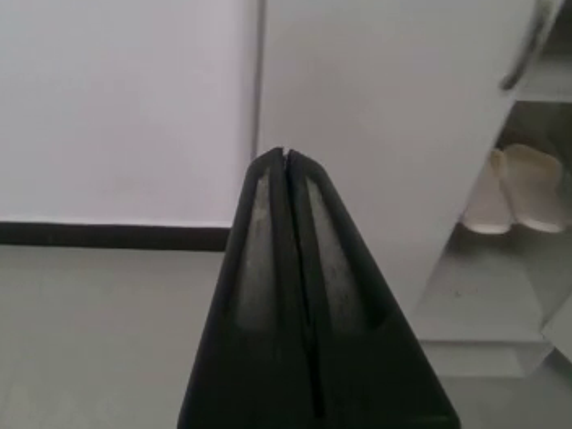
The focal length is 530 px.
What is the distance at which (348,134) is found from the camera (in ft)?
1.75

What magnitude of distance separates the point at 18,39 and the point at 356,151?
1.770 ft

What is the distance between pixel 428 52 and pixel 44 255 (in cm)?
89.9

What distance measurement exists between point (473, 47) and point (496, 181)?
1.249ft

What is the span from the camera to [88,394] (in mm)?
916

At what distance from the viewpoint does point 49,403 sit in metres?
0.90

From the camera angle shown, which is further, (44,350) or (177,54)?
(44,350)

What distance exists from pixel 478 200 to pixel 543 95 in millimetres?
195

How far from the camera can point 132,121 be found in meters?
0.87

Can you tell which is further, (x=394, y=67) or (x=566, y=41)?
(x=566, y=41)

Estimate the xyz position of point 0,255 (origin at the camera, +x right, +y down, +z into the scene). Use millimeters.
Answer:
(-593, 86, 1067)

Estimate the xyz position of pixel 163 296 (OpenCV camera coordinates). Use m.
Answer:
(-0.244, 0.161, 1.048)

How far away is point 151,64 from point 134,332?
19.75 inches

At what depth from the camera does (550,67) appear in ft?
2.15

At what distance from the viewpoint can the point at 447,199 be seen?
0.63m

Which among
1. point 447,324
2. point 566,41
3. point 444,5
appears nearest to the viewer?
point 444,5

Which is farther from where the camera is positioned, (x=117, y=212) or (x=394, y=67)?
(x=117, y=212)

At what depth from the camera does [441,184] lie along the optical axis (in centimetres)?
61.0

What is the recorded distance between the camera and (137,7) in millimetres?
720

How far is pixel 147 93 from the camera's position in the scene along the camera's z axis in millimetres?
829

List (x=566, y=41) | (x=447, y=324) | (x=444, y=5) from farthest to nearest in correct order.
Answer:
(x=447, y=324)
(x=566, y=41)
(x=444, y=5)

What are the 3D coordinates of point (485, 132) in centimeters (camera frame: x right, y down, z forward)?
(20.0, -8.4, 55.4)

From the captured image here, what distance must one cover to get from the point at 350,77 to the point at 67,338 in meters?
0.76
